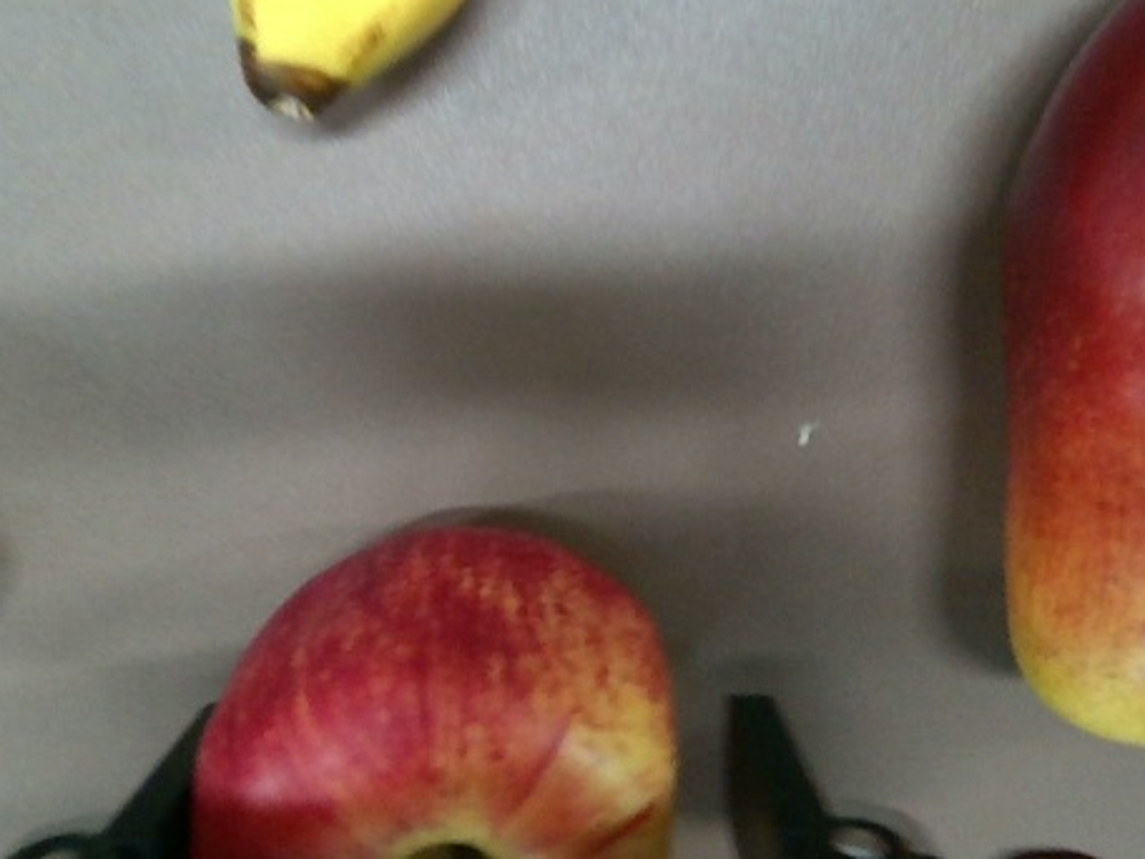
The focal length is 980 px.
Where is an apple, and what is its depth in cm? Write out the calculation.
Pixel: (438, 752)
Edges: (204, 742), (674, 742)
Apparent size = 674 − 204 = 470 px
Physical size ≈ 6.0 cm
Distance from the camera = focal length × physical size ÷ apparent size = 980 × 6.0 ÷ 470 = 12.5 cm
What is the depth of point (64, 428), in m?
0.165
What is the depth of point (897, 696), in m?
0.180
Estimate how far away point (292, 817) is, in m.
0.113
